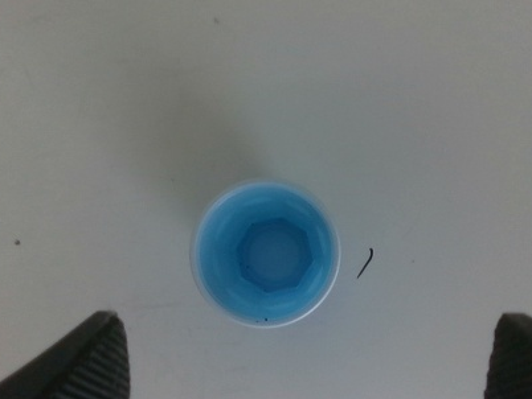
### How far is the cup near (264, 253) from where the fingertips are?
It measures 25.1 cm.

